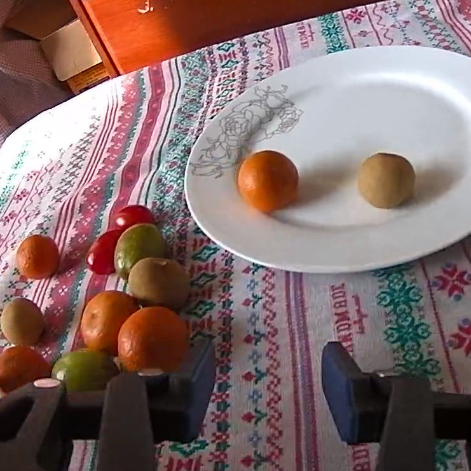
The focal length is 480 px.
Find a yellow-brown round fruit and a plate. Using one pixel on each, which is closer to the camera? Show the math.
Yellow-brown round fruit: pixel (385, 182), depth ≈ 21.0 cm
Plate: pixel (435, 107), depth ≈ 26.8 cm
Compare the depths: 21.0 < 26.8
Closer to the camera: yellow-brown round fruit
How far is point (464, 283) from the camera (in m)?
0.189
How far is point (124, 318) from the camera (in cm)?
21.1
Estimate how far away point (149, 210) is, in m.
0.293
